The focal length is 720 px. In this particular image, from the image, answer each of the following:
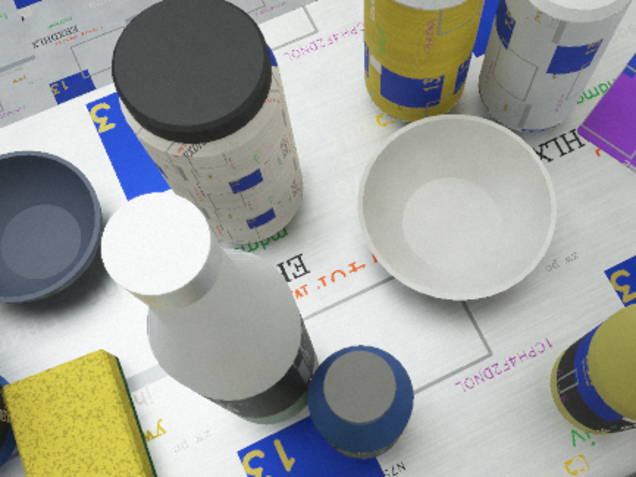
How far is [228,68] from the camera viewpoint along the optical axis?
32.6 centimetres

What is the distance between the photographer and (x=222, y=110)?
0.319 meters

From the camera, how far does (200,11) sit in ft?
1.105

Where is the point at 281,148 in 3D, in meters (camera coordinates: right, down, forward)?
(-0.018, -0.045, 0.373)

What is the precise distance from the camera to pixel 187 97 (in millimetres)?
322

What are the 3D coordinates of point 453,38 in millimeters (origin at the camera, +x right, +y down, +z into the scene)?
(73, -106, 388)

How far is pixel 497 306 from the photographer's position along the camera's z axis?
0.428 m

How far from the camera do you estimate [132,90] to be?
0.325m

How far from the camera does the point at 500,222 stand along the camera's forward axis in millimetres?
442

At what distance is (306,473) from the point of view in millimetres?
404

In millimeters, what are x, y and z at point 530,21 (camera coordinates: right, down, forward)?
(109, -111, 368)

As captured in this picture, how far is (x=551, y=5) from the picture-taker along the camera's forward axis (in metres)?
0.354
